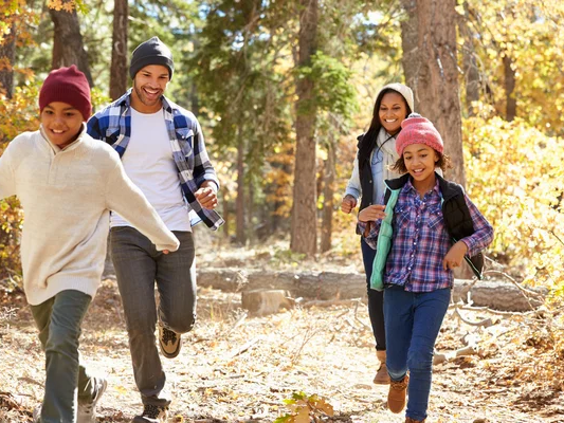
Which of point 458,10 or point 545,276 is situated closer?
point 545,276

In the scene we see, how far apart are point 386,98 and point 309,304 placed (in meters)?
5.88

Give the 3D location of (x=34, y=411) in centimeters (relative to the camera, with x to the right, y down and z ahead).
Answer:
(-150, 122, 457)

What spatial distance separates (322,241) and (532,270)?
19.2m

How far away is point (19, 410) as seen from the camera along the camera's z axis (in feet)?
15.6

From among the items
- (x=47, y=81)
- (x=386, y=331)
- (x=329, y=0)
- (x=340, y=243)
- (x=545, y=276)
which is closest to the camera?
(x=47, y=81)

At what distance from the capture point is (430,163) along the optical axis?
4766 millimetres

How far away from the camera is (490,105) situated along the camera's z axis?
52.6 feet

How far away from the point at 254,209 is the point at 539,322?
3850cm

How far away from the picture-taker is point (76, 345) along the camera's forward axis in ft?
12.5

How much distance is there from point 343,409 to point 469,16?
1328 centimetres

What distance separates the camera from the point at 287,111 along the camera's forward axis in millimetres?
20235

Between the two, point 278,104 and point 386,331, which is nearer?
point 386,331

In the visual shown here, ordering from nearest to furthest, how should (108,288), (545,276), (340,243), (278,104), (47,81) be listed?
1. (47,81)
2. (545,276)
3. (108,288)
4. (278,104)
5. (340,243)

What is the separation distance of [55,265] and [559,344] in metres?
4.52

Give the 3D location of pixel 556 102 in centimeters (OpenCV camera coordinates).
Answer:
(824, -329, 2278)

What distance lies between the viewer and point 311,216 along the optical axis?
1877 centimetres

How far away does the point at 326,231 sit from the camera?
2621 centimetres

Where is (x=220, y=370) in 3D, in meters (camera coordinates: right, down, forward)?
(-0.55, 1.41, 6.71)

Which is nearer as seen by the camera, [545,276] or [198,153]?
[198,153]

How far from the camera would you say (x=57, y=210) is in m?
3.88

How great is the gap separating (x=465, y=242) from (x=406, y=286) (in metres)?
0.46

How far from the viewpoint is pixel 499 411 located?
567 centimetres
